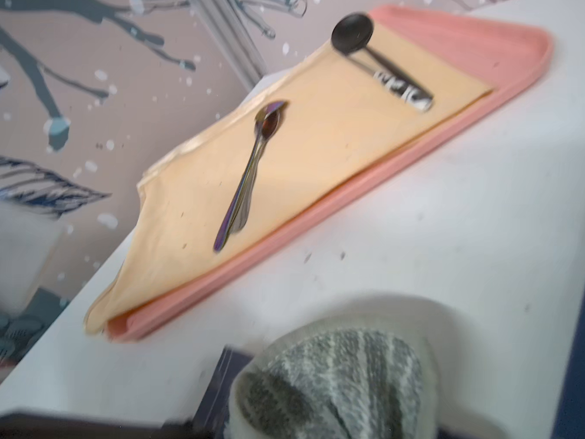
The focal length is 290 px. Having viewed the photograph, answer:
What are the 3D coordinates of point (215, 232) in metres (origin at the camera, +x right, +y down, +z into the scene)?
(-0.062, 0.010, 0.231)

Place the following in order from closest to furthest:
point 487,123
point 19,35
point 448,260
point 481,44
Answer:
point 448,260
point 487,123
point 481,44
point 19,35

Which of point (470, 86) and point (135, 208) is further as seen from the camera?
point (135, 208)

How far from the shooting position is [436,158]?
172 mm

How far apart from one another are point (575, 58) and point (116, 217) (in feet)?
1.711

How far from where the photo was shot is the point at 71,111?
1.269 feet

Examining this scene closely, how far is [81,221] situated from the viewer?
1.357 ft

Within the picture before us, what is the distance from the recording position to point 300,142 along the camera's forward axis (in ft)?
0.792

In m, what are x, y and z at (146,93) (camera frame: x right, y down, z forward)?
(-0.226, -0.180, 0.453)

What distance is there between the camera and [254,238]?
202 mm

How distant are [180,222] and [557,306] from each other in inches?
10.11

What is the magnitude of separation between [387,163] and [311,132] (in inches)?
3.33

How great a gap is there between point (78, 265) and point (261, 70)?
435 millimetres

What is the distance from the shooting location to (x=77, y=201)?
0.408 m

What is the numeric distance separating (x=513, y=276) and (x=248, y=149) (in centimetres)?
22.6

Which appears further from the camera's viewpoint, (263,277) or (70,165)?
(70,165)

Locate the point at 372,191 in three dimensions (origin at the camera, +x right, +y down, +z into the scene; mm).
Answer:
(49, -15, 180)

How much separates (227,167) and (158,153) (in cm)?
25.9

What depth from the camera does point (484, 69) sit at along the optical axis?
21.3cm

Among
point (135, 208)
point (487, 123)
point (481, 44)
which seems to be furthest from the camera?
point (135, 208)

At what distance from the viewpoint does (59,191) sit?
0.392 metres

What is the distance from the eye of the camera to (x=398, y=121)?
200mm

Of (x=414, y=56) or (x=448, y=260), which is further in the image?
(x=414, y=56)
